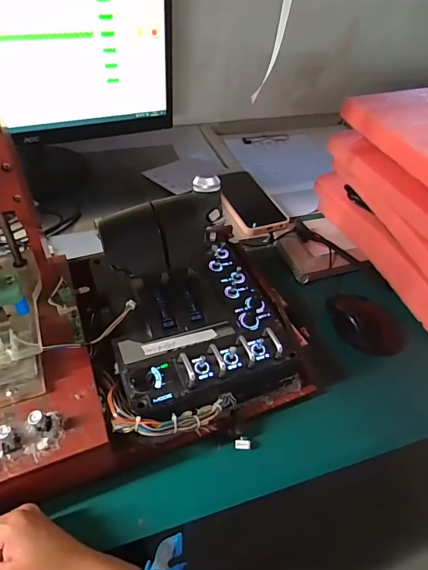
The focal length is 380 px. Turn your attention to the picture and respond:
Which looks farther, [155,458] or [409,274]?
[409,274]

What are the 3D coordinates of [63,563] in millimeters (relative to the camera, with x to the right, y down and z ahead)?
(-112, 208, 283)

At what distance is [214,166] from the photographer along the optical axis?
756 millimetres

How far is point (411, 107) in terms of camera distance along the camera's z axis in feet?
1.778

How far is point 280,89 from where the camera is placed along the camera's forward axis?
0.900 m

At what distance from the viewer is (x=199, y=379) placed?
0.368m

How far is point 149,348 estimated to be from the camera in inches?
15.30

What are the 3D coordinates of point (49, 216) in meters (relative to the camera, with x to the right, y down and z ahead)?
(-0.285, -0.119, 0.657)

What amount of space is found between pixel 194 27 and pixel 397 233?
59.6cm

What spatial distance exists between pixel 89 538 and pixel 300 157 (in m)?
0.789

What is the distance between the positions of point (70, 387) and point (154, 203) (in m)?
0.216

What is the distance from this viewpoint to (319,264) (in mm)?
567

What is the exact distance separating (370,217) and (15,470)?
531 mm

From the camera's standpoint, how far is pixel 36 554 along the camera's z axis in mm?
277

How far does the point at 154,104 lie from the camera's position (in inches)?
26.76

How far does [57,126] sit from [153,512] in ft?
1.940

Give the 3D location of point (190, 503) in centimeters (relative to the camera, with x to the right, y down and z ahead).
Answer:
(-2.3, 21.3, 36.9)

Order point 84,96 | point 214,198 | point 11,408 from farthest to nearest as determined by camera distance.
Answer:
point 84,96 → point 214,198 → point 11,408

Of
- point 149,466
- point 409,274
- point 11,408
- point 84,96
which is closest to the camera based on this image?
point 11,408

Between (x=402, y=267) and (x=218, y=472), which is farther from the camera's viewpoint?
(x=402, y=267)

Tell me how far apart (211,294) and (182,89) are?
587mm

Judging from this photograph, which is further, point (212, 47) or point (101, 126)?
point (212, 47)

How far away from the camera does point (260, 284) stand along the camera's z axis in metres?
0.479
